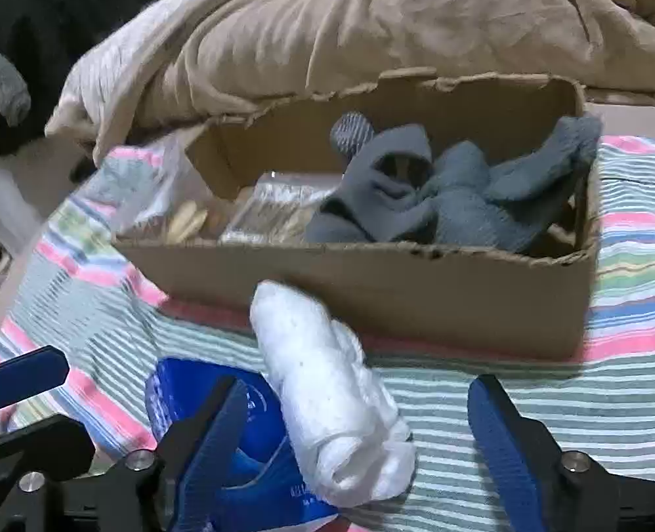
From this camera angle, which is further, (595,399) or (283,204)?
(283,204)

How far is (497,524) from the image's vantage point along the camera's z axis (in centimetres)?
10.9

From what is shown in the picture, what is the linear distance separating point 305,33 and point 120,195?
0.29m

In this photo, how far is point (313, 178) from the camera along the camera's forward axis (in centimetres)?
24.4

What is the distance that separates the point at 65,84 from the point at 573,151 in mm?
883

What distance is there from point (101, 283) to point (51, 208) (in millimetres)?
1609

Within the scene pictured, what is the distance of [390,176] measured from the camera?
0.20 metres

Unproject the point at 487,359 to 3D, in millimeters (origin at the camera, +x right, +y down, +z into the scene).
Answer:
(64, 38, 151)

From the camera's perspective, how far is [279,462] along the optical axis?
0.13m

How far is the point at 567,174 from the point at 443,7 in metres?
0.33

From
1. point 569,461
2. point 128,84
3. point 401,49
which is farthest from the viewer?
point 128,84

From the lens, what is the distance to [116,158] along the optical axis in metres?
0.42

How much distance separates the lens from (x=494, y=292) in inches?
4.85

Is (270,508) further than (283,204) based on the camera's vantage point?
No

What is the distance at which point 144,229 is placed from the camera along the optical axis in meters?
0.22

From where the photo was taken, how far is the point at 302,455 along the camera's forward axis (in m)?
0.11

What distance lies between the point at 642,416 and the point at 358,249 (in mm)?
123

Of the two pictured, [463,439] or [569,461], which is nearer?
[569,461]

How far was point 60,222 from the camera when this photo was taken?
389 mm

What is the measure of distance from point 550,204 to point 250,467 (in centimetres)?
14.8

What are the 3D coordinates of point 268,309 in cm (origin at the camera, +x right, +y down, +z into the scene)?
(-2.3, 1.7, 15.6)

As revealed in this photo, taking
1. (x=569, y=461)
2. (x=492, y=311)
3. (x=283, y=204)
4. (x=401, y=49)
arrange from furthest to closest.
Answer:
(x=401, y=49)
(x=283, y=204)
(x=492, y=311)
(x=569, y=461)

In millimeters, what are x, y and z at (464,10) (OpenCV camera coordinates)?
(135, -264, 337)
